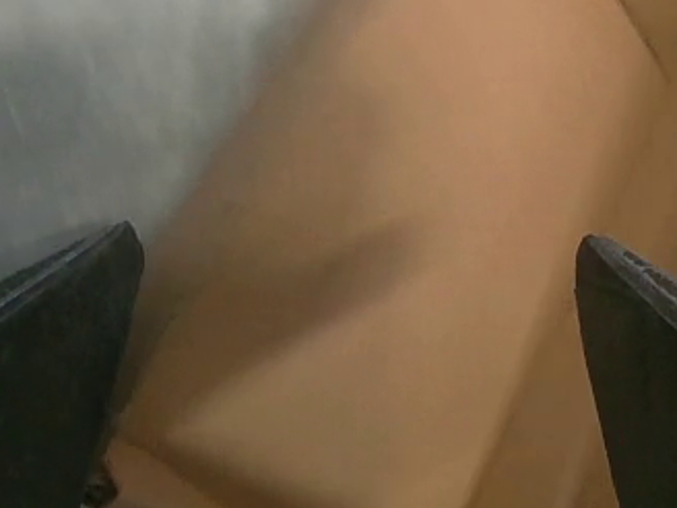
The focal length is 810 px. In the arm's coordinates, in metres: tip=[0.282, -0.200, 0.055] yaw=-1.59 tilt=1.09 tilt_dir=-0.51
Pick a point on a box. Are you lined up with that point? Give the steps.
Box: pixel (358, 418)
Spot straight below the gripper: (233, 233)
Offset right in the image ≈ 0.036 m
Offset up in the image ≈ -0.048 m
Image right, in the arm's axes = (cos(yaw), sin(yaw)) = (cos(-1.59), sin(-1.59)) = (-0.019, -1.000)
Image up, in the arm's axes = (-sin(yaw), cos(yaw)) = (1.000, -0.019)
Move = offset right × image right + offset up × image up = 0.036 × (-0.019, -1.000) + (-0.048) × (1.000, -0.019) = (-0.049, -0.035) m
Target = tip + move = (0.282, -0.200) + (-0.049, -0.035) = (0.233, -0.235) m
Distance to move = √((-0.049)² + (-0.035)²) = 0.060 m
Lined up (within 0.02 m)? 0.060 ≥ 0.02, so no
